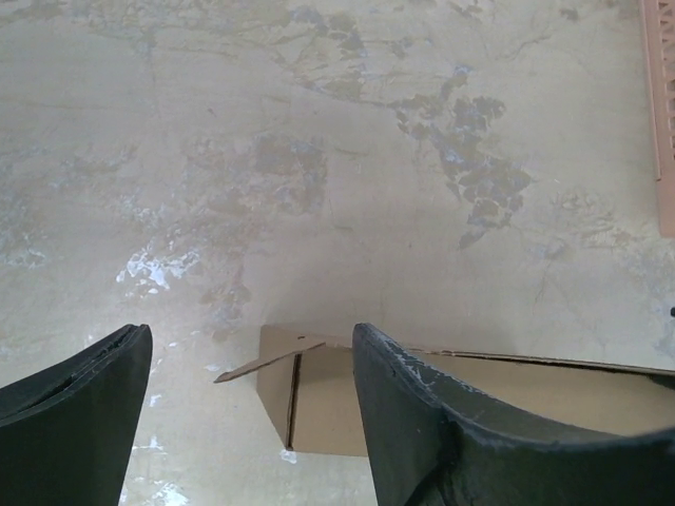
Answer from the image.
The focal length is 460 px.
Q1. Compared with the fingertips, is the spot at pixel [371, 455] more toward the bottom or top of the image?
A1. The spot at pixel [371, 455] is nearer the bottom of the image than the fingertips.

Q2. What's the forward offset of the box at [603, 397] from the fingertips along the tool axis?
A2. Looks like 0.033 meters.

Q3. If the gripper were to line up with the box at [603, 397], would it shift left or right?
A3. Looks like right.

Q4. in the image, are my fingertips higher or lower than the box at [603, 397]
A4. The fingertips are higher in the image.

